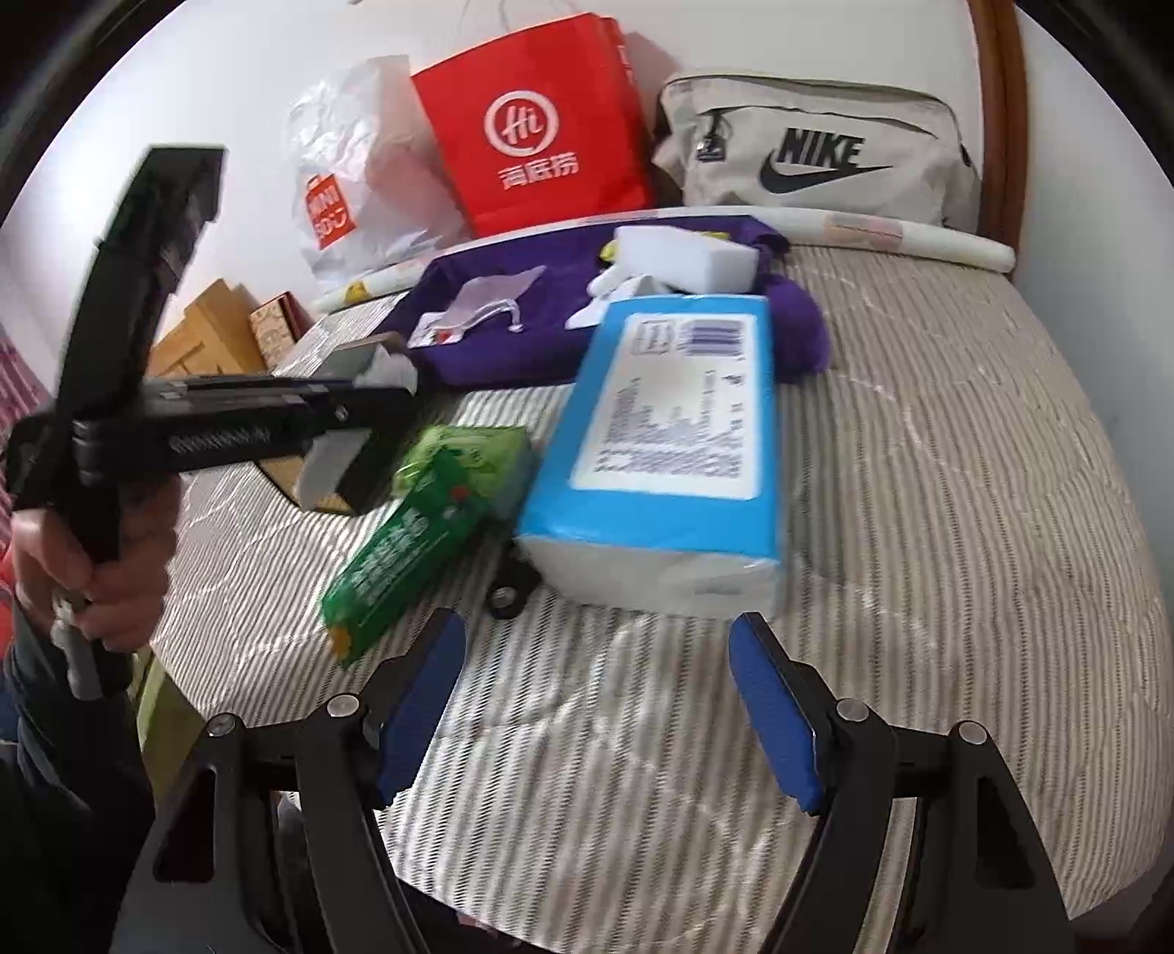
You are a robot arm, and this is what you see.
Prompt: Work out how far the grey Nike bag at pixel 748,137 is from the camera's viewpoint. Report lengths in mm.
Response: 324 mm.

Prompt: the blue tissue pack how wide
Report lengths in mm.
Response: 86 mm.

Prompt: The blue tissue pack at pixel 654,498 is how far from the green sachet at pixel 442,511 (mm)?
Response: 120 mm.

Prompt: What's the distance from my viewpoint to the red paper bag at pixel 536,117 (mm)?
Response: 362 mm.

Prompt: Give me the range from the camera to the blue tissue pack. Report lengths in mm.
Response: 148 mm.

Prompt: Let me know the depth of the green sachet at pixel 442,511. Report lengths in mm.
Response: 218 mm.

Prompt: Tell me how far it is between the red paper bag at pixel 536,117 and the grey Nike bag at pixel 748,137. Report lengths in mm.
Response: 229 mm.

